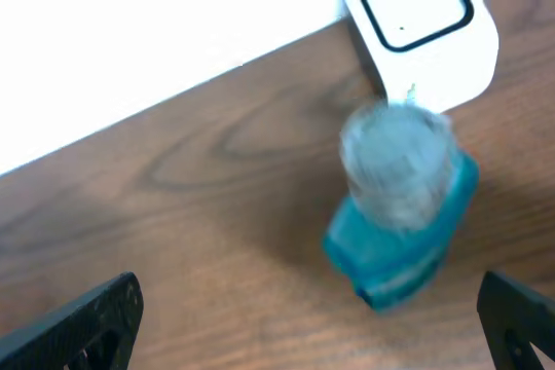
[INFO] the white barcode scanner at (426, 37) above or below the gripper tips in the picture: Above.
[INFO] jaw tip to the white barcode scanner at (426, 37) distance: 21.8 centimeters.
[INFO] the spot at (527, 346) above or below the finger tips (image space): Below.
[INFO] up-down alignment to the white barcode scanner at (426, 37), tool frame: 6.8 centimeters up.
